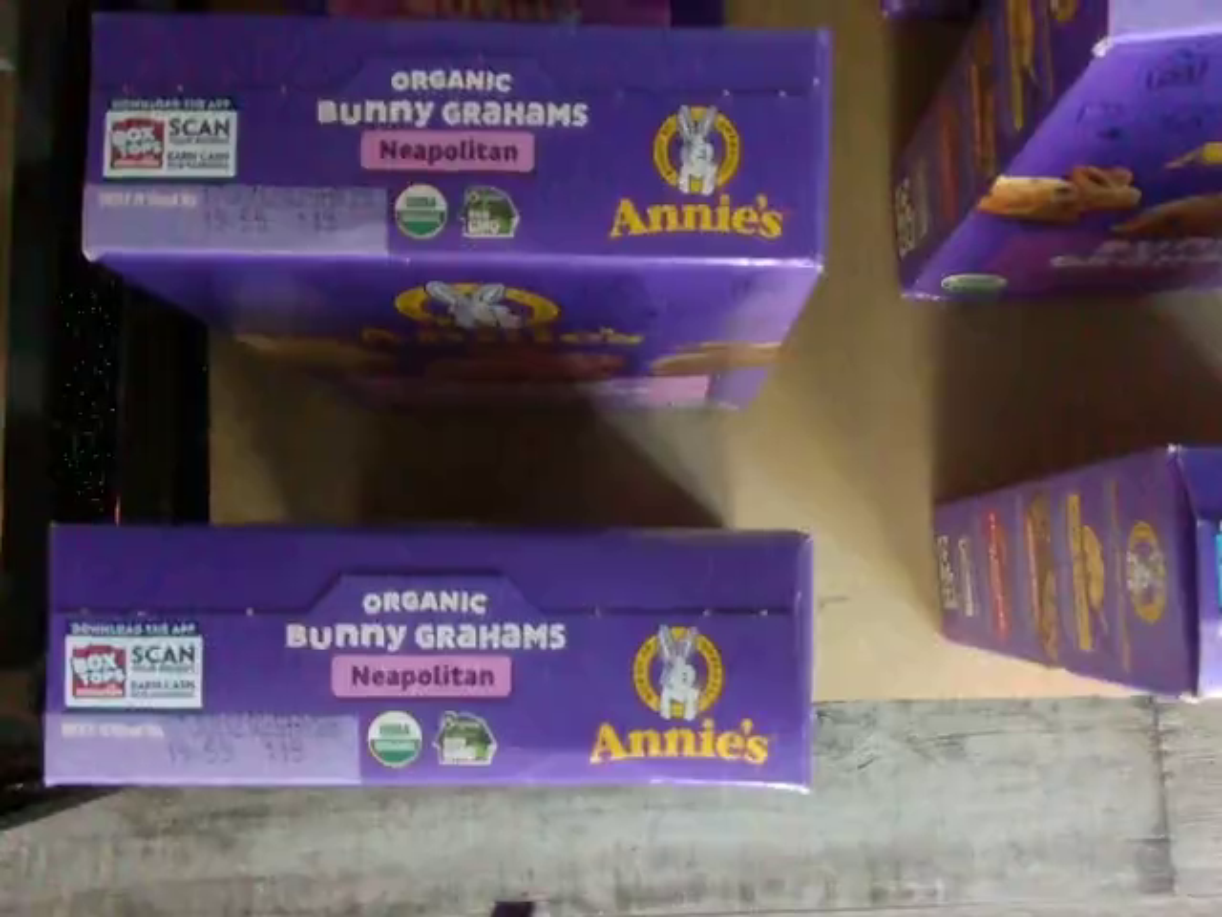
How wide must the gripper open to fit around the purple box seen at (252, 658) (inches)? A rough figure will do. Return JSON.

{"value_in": 2}

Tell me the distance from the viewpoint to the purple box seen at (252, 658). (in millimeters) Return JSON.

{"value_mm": 204}

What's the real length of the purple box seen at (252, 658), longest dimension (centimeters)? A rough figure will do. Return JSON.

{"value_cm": 14}

